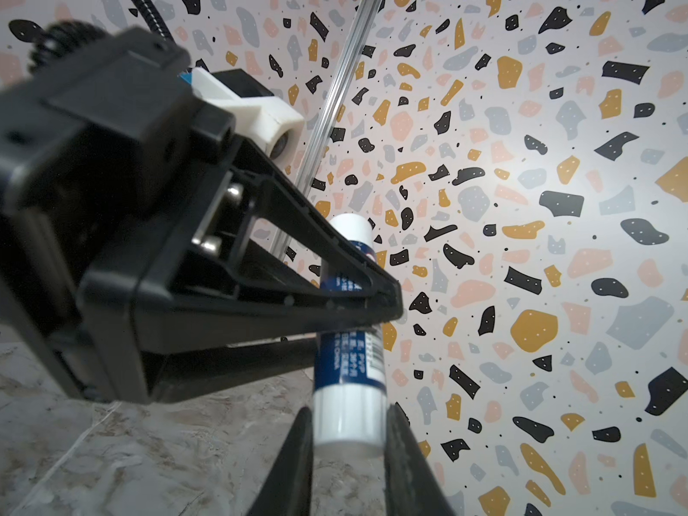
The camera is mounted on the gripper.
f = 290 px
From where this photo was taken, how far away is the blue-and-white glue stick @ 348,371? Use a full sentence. Measured from the camera, the blue-and-white glue stick @ 348,371 is 92 mm away.
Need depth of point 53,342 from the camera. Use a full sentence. Point 53,342 sits 71 mm from the camera.
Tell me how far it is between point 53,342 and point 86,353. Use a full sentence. The Euclidean distance from point 53,342 to point 86,353 measures 7 mm.
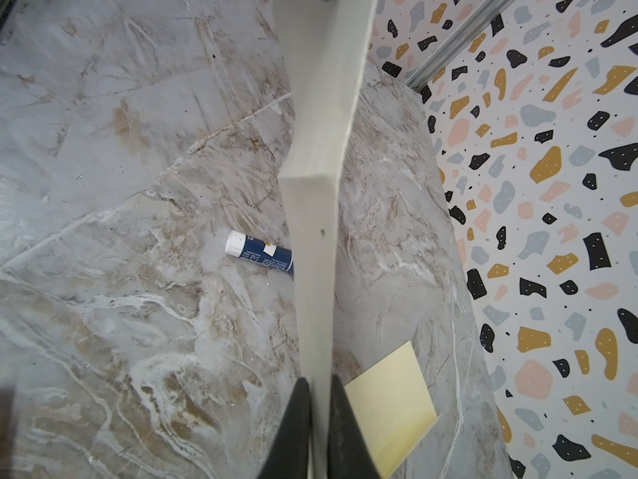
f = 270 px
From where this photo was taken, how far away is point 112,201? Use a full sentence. Measured from the camera, point 112,201 is 256 mm away.
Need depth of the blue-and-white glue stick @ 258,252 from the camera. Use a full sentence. The blue-and-white glue stick @ 258,252 sits 296 mm from the camera.
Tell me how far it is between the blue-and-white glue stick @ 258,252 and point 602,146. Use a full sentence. The Euclidean distance from the blue-and-white glue stick @ 258,252 to point 602,146 measures 565 mm.
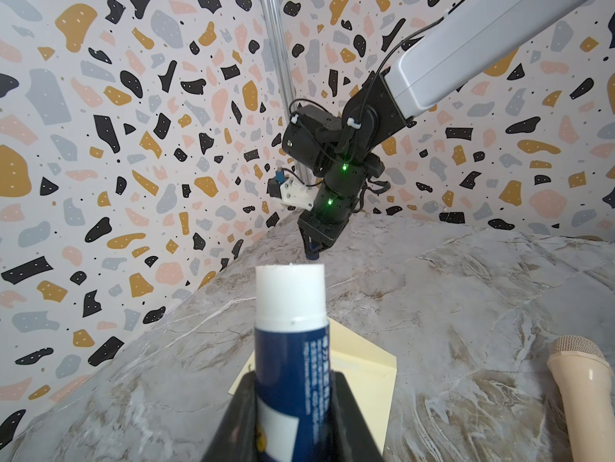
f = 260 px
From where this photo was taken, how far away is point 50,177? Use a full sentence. Measured from the camera, point 50,177 is 393 mm away.
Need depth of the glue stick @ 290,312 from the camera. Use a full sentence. The glue stick @ 290,312 sits 70 mm from the camera.
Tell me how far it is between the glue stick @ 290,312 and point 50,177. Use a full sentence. The Euclidean distance from the glue stick @ 290,312 to point 50,177 measures 524 mm.
